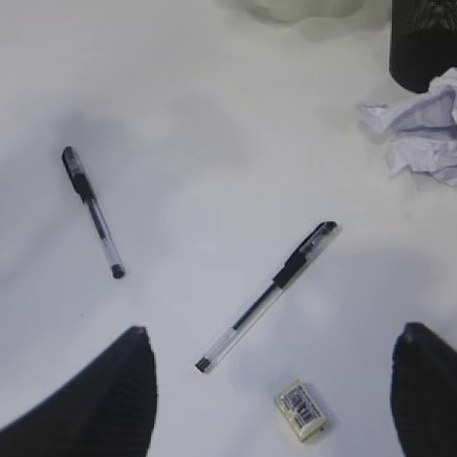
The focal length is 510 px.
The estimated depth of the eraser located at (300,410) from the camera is 33.4 centimetres.
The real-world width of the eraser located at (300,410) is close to 2.4 centimetres.
